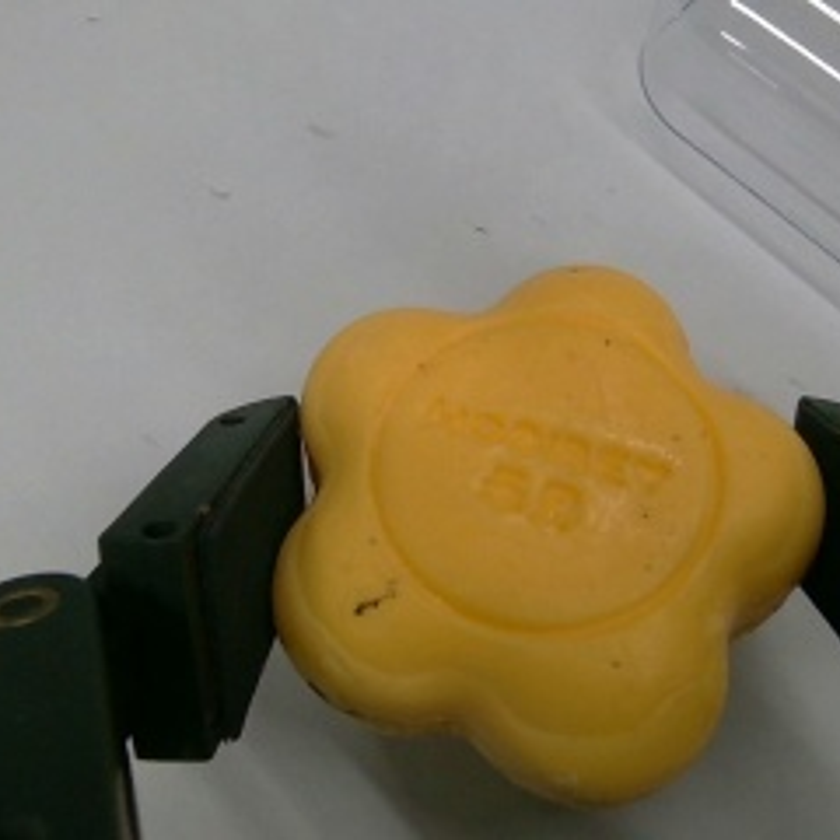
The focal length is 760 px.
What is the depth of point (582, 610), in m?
0.068
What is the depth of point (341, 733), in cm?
10.4
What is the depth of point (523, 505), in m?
0.071
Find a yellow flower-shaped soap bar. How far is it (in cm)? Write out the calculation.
Location: (551, 526)
Opposite edges: (426, 733), (649, 289)
Size in the image = √((649 - 426)² + (733 - 289)²) = 497 px
Physical size ≈ 5.0 cm
Distance = focal length × physical size / size in the image = 760 × 5.0 / 497 = 7.6 cm
